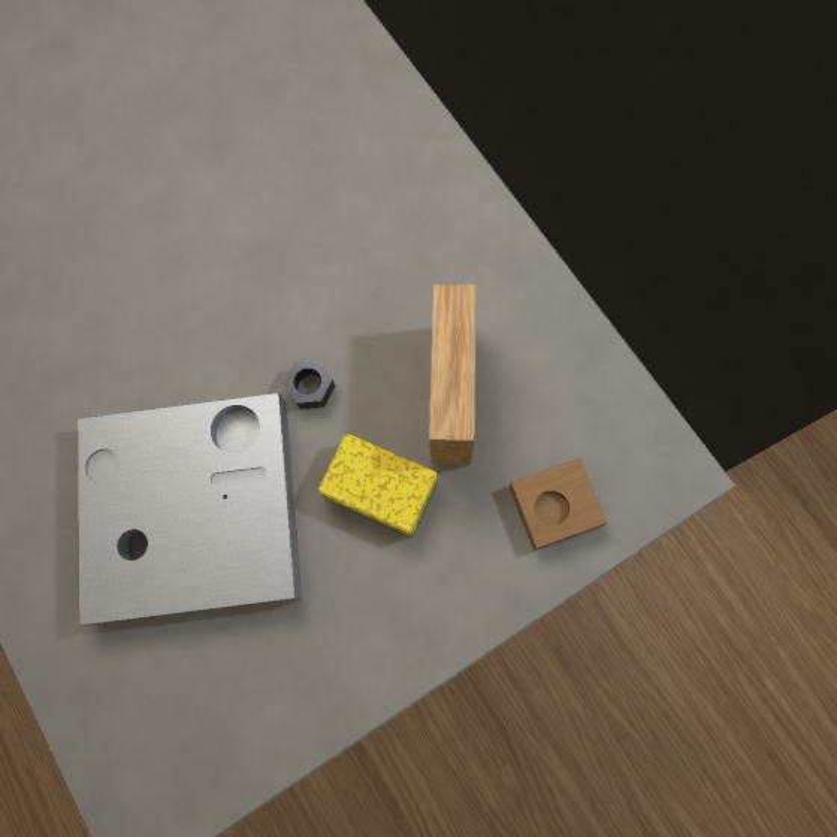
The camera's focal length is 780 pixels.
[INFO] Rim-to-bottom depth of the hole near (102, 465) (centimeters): 0.4
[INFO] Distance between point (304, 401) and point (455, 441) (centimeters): 15.7
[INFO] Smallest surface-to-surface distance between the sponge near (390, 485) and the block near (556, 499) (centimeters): 6.2
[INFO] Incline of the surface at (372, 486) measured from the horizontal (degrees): 0
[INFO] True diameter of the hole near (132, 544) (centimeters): 2.6
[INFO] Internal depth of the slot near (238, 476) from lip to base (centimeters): 0.4
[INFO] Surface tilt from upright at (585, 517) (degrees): 90
